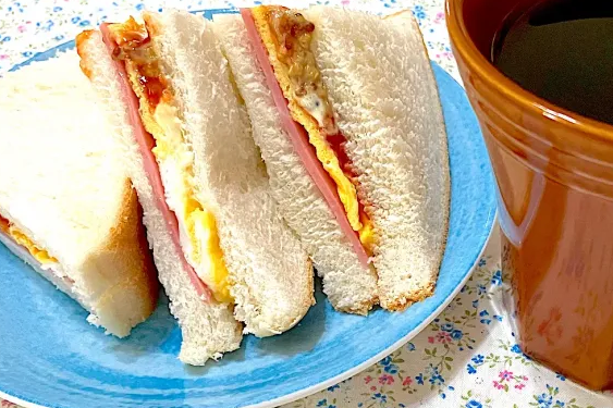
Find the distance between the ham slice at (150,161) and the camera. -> approximately 13 inches
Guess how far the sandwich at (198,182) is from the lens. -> approximately 13 inches
